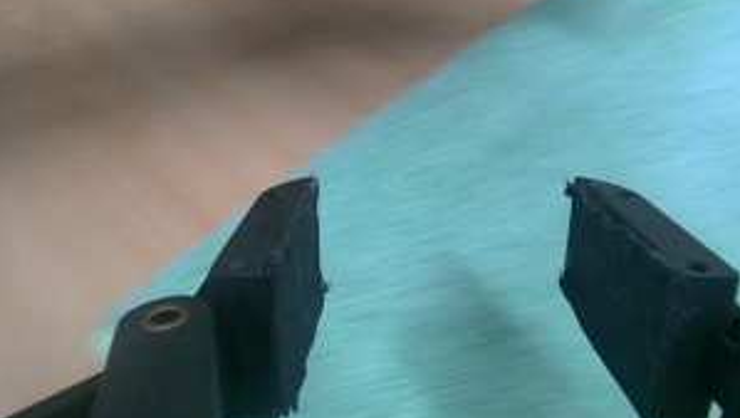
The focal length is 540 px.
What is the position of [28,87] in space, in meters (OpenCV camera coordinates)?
(-0.135, -0.048, 0.216)

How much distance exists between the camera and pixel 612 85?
176 millimetres

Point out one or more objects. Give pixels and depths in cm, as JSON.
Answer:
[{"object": "towel", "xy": [619, 139], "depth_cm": 16.3}]

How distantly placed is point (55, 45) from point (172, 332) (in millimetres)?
215

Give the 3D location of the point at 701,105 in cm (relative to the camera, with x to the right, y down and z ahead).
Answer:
(10.7, -3.3, 16.6)

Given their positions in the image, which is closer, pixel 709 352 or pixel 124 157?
pixel 709 352

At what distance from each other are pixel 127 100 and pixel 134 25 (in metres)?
0.047

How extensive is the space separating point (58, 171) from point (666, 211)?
0.638 feet

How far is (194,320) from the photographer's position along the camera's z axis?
2.63 inches

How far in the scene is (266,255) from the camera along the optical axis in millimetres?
75

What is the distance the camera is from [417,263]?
0.488 feet

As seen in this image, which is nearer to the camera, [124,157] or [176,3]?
[124,157]

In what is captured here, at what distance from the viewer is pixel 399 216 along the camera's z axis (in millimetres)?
158

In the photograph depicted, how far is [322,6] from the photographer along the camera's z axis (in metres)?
0.221

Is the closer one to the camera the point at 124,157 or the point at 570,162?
the point at 570,162

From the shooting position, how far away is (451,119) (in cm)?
17.6

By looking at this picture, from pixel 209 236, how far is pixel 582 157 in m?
0.116

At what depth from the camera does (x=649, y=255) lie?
0.242 feet
